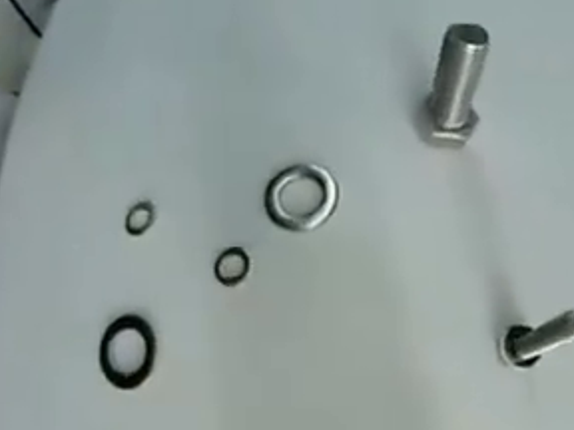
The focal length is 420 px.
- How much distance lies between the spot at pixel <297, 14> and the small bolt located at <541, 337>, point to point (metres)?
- 0.248 metres
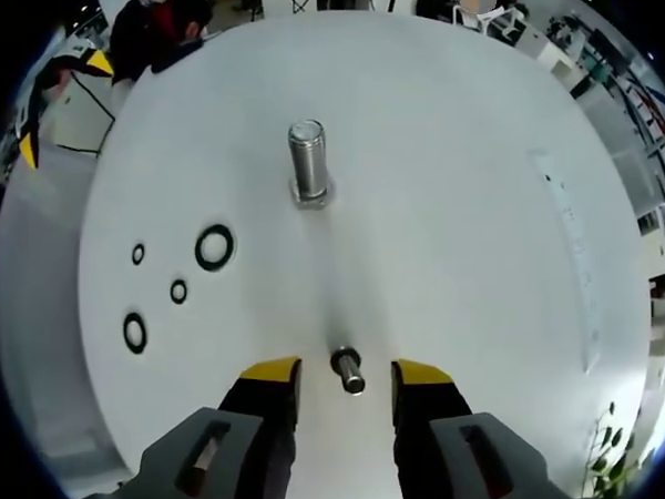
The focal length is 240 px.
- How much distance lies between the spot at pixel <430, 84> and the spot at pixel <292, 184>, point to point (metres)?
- 0.222 metres
